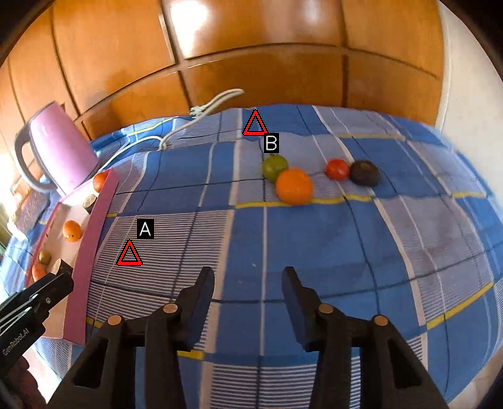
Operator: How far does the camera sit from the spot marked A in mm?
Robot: The depth is 191 millimetres.
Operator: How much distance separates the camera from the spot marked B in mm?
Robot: Around 351 millimetres.
